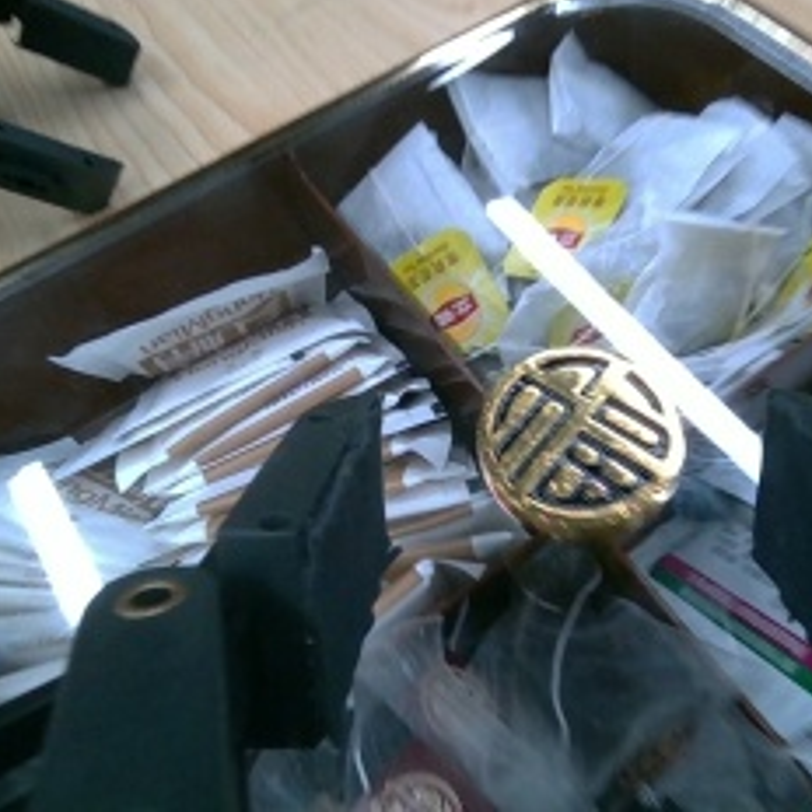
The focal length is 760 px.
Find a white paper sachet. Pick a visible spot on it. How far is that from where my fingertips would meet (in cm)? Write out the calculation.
Where the fingertips would meet: pixel (566, 436), depth: about 11.2 cm
White paper sachet: pixel (169, 341), depth: about 19.8 cm
Forward = object depth - fingertip depth = 19.8 - 11.2 = 8.6 cm
Right of the fingertips: about -9.7 cm
Down from the fingertips: about -2.0 cm
Distance = sqrt(forward^2 + right^2 + down^2) = sqrt(8.6^2 + (-9.7)^2 + (-2.0)^2) = 13.1 cm
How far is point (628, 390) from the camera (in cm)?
13.4
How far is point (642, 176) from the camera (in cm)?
19.0
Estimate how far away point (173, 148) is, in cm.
28.9
